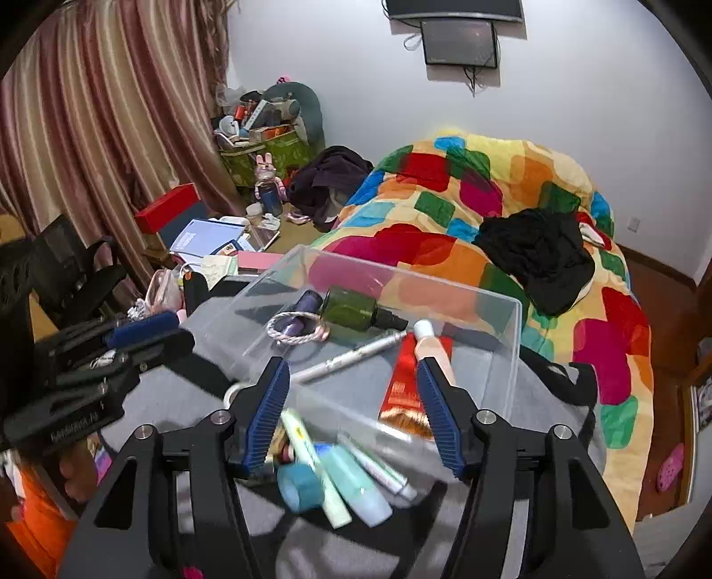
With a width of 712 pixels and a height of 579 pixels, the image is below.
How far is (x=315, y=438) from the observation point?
218 mm

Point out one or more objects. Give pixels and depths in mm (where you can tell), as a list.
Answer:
- green bottle [352, 307]: 289 mm
- beige tube [432, 348]: 258 mm
- red envelope [401, 392]: 223 mm
- clear plastic bin [499, 312]
- white pen [352, 356]: 274 mm
- braided band [294, 330]

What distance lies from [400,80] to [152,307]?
1666 millimetres

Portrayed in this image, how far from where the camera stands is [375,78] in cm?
128.0

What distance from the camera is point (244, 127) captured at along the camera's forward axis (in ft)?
5.055

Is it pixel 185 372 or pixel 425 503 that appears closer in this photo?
pixel 425 503

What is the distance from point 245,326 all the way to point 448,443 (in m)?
0.245

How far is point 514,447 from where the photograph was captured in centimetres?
6.0

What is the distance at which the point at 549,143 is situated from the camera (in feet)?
3.522

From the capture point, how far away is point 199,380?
26.9 cm

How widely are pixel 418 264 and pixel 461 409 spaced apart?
0.425 meters

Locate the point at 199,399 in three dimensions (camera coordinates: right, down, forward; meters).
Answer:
(-0.164, 0.112, 0.250)

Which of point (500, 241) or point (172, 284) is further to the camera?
point (172, 284)

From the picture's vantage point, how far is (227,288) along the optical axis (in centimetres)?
39.8

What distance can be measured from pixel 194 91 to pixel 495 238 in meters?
2.056

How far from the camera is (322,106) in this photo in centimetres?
154.7

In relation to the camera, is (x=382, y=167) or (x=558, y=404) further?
(x=382, y=167)

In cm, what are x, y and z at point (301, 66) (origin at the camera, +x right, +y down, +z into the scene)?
(-33.1, -155.4, 136.6)
